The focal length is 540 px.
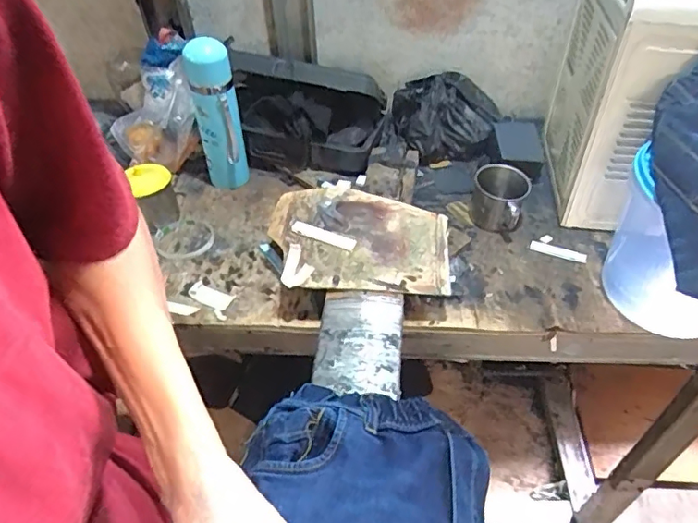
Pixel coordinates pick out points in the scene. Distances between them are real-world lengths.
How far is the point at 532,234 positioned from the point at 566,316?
18.8 cm

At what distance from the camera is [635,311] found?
698 mm

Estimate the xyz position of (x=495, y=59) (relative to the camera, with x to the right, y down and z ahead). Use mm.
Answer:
(290, -400, 1042)

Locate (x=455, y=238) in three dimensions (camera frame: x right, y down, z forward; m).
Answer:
(0.160, -0.034, 0.795)

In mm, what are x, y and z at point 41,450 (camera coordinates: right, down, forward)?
(-157, 97, 290)

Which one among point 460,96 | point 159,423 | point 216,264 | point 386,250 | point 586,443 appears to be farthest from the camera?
point 586,443

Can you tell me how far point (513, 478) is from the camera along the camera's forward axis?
1.392m

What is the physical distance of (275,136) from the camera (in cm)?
89.1

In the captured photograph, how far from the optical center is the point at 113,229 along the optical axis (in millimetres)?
372

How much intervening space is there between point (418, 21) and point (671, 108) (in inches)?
20.20

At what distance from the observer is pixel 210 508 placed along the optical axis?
1.107ft

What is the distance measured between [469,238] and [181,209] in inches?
17.88

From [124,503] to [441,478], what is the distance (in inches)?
10.44

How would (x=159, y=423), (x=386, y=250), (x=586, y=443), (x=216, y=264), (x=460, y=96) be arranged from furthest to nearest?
1. (x=586, y=443)
2. (x=460, y=96)
3. (x=216, y=264)
4. (x=386, y=250)
5. (x=159, y=423)

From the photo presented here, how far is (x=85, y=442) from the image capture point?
1.114 ft

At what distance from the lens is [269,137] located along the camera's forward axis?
0.899 metres

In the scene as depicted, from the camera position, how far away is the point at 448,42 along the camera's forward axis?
95.7 cm

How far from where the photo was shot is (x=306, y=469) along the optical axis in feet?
1.555

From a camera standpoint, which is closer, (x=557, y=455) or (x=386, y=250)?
(x=386, y=250)

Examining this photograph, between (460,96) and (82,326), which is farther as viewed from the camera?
(460,96)

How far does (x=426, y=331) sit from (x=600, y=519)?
2.911ft

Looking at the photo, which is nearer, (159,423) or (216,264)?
(159,423)

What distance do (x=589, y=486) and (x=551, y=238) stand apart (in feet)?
2.764
